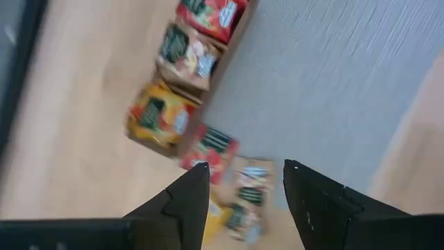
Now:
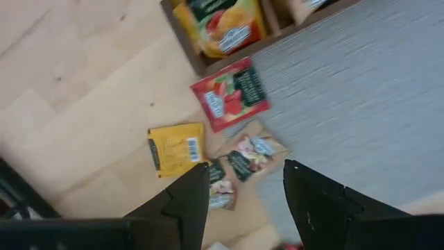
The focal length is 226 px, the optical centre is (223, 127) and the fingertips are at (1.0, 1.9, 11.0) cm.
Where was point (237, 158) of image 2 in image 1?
[244, 191]
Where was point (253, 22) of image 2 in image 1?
[184, 104]
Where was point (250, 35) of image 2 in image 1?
[187, 113]
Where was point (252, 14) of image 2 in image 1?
[180, 101]
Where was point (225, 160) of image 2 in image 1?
[237, 198]
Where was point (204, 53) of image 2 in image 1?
[169, 143]
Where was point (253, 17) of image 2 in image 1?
[182, 102]
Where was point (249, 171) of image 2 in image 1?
[259, 195]
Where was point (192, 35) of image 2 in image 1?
[154, 138]
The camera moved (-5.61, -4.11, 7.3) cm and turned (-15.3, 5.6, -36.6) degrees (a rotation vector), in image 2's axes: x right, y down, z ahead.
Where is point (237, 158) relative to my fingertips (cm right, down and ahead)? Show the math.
Same point in image 1: (244, 191)
Lens distortion: small
Corrected for the turn = (244, 191) rotated by (15.3, -5.6, 36.6) degrees = (200, 126)
Parallax in x = 200 - 237 = -37 px
Pixels from centre = 200 - 223 = -23 px
Depth = (focal length * move right - pixels from centre * move ahead) / parallax = (226 * (-5.61) - (-23) * 7.3) / (-37) = (-1267.86 - (-167.9)) / (-37) = -1099.96 / (-37) = 29.7 cm
Right of the camera = (x - centre x) * depth / focal length = (237 - 223) * 29.7 / 226 = 1.8 cm
Down from the camera = (y - centre y) * depth / focal length = (158 - 127) * 29.7 / 226 = 4.1 cm
Offset = (right, down, depth) - fingertips = (1.8, 4.1, 29.7) - (1.0, 1.9, 11.0) = (0.8, 2.2, 18.7) cm
Between the fingers? no
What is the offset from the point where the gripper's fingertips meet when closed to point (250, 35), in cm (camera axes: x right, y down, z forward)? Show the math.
Same point in image 1: (187, 113)
Lens distortion: small
Corrected for the turn = (187, 113) rotated by (15.3, -5.6, 36.6) degrees = (199, 25)
Parallax in x = 199 - 250 = -51 px
Pixels from centre = 199 - 223 = -24 px
Depth = (focal length * move right - pixels from centre * move ahead) / parallax = (226 * (-5.61) - (-24) * 7.3) / (-51) = (-1267.86 - (-175.2)) / (-51) = -1092.66 / (-51) = 21.4 cm
Right of the camera = (x - centre x) * depth / focal length = (250 - 223) * 21.4 / 226 = 2.6 cm
Down from the camera = (y - centre y) * depth / focal length = (35 - 127) * 21.4 / 226 = -8.7 cm
Offset = (right, down, depth) - fingertips = (2.6, -8.7, 21.4) - (1.0, 1.9, 11.0) = (1.6, -10.6, 10.4) cm
Between the fingers? no
